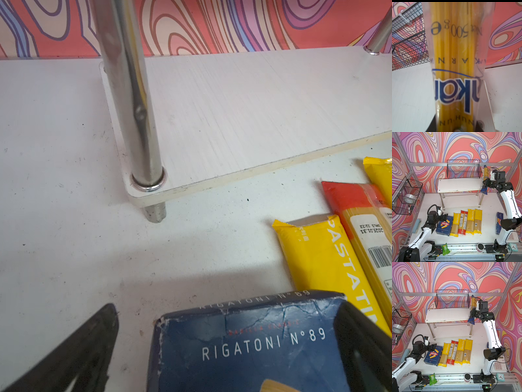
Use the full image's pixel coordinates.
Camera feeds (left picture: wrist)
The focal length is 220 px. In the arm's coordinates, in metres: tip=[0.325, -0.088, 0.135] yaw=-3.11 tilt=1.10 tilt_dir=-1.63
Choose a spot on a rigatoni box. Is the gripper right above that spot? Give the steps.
Rigatoni box: at (248, 346)
Going straight down, the gripper lands at: (208, 332)
Gap right in the image ~ 0.027 m
Gap up in the image ~ -0.007 m
Image right, in the arm's axes = (cos(yaw), sin(yaw)) = (cos(-3.11), sin(-3.11)) = (-1.000, -0.032)
Image up, in the arm's axes = (-sin(yaw), cos(yaw)) = (0.032, -1.000)
Move = gap right * image right + gap up * image up = 0.027 * (-1.000, -0.032) + (-0.007) * (0.032, -1.000) = (-0.027, 0.006) m
Goal = tip + move = (0.325, -0.088) + (-0.027, 0.006) = (0.298, -0.082) m
Length of the move = sqrt((-0.027)**2 + 0.006**2) = 0.028 m
Lined up (within 0.02 m)? 0.028 >= 0.02, so no
